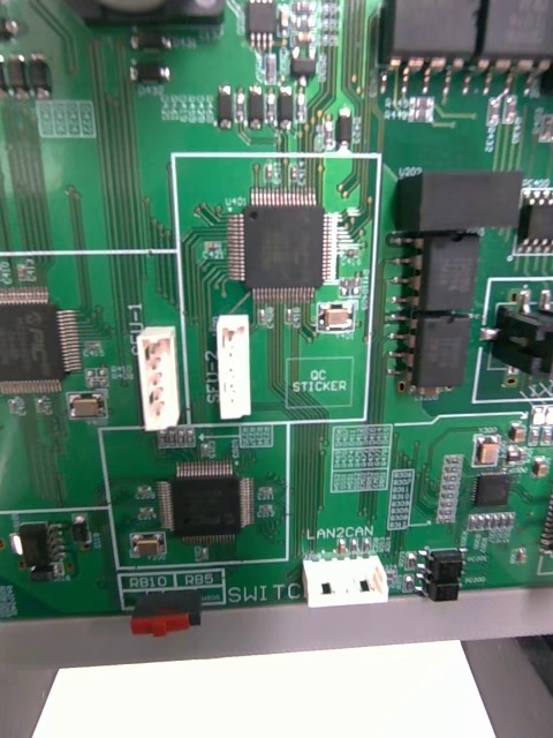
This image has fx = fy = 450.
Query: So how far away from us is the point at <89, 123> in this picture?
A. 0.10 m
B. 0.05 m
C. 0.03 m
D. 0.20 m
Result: B. 0.05 m
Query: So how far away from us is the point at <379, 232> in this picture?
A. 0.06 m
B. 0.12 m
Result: A. 0.06 m
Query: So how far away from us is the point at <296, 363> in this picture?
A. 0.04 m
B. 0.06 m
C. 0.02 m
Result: B. 0.06 m
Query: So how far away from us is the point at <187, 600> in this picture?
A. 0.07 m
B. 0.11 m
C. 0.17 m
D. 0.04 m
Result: A. 0.07 m
